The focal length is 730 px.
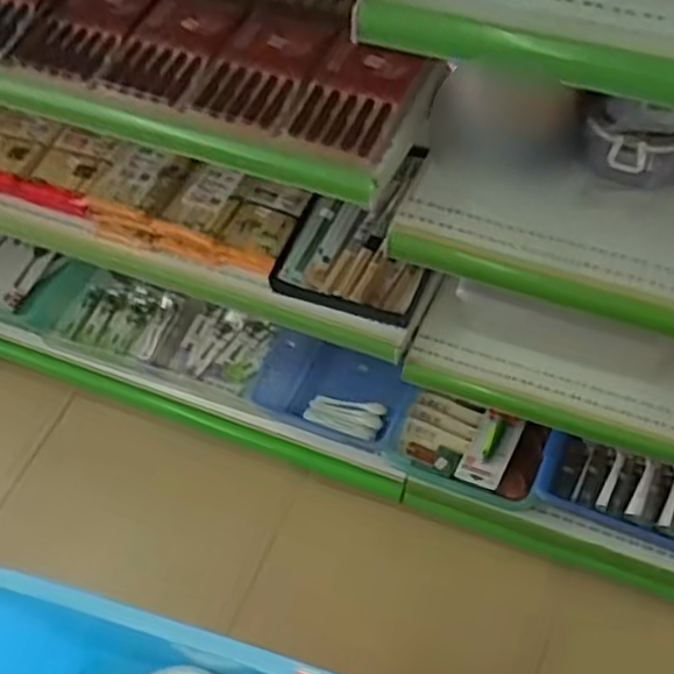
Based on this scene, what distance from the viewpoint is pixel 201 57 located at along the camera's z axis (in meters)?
0.953

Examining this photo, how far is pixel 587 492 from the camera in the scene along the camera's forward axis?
49.17 inches

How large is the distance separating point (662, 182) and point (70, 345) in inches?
47.61

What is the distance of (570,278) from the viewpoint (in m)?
0.824

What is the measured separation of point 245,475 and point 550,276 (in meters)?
1.027

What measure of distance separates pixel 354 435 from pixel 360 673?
0.568 m

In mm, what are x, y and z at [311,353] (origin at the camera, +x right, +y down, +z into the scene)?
(-41, 47, 1501)

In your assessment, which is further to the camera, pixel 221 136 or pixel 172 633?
pixel 221 136

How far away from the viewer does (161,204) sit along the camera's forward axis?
1240 millimetres

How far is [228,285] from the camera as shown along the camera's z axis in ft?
3.902

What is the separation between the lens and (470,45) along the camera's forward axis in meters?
0.637

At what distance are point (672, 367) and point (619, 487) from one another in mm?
305

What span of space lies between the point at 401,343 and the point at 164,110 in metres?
0.435

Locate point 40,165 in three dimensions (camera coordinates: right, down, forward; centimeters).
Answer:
(-46.1, -25.3, 131.1)

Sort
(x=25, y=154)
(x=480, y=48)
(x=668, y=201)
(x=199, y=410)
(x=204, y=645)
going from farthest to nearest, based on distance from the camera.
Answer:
(x=199, y=410) → (x=25, y=154) → (x=668, y=201) → (x=204, y=645) → (x=480, y=48)

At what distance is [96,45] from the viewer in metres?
0.972

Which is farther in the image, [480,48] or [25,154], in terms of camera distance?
[25,154]

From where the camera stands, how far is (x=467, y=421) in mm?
1343

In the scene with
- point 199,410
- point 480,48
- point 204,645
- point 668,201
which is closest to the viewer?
point 480,48

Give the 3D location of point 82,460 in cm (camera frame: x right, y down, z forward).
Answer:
(-52.7, 27.9, 161.0)

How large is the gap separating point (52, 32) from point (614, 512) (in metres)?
1.063

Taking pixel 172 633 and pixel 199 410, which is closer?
pixel 172 633

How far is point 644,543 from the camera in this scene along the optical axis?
47.28 inches
